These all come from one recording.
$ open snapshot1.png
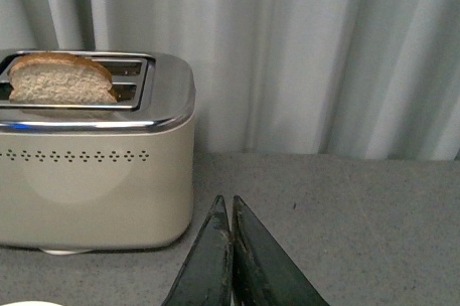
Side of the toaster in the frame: left.
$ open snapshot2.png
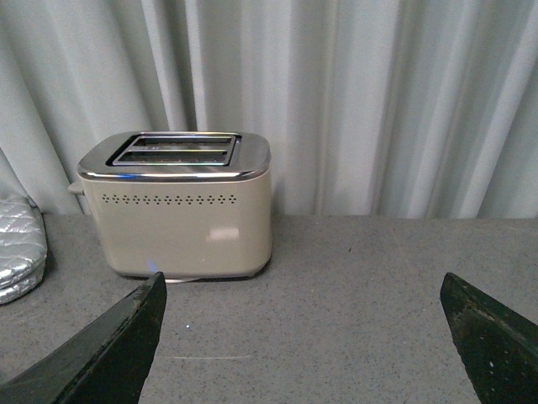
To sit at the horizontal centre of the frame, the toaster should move right.
